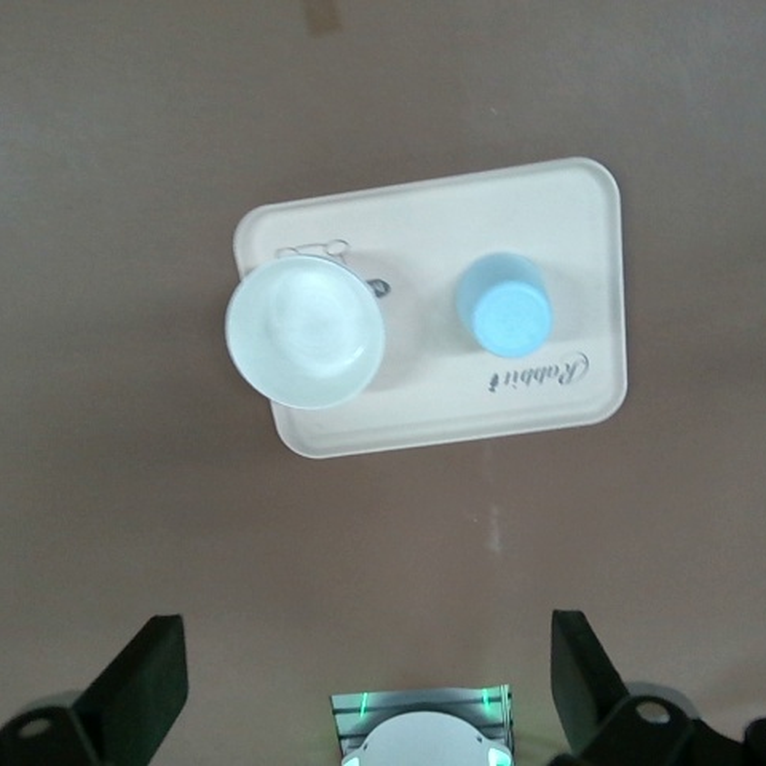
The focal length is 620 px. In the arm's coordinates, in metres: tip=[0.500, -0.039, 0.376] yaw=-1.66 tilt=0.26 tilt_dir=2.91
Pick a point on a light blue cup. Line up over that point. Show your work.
Light blue cup: at (503, 302)
Where the gripper would land: (413, 313)
Offset right in the image ≈ 0.065 m
Offset up in the image ≈ 0.027 m
Image right, in the arm's axes = (cos(yaw), sin(yaw)) = (cos(-1.66), sin(-1.66)) = (-0.089, -0.996)
Image up, in the arm's axes = (-sin(yaw), cos(yaw)) = (0.996, -0.089)
Move = offset right × image right + offset up × image up = 0.065 × (-0.089, -0.996) + 0.027 × (0.996, -0.089) = (0.021, -0.067) m
Goal = tip + move = (0.500, -0.039) + (0.021, -0.067) = (0.521, -0.106) m
Length of the move = √(0.021² + (-0.067)²) = 0.070 m
Already lined up (within 0.02 m)? 0.070 ≥ 0.02, so no
